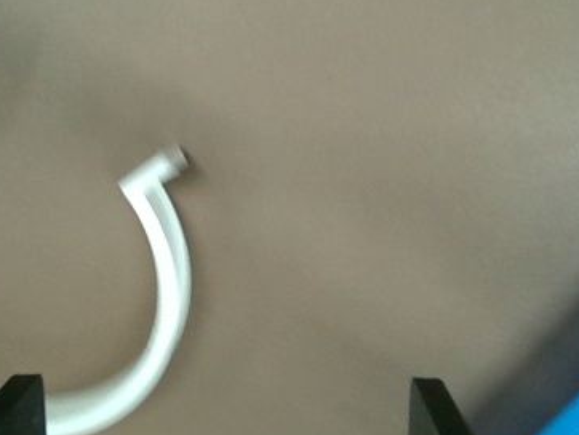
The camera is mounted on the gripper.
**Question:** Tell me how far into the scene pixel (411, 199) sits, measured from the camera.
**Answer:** 28.6 cm.

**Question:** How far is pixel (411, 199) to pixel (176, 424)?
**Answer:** 16.8 cm.

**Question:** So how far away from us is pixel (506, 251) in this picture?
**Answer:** 29.0 cm.

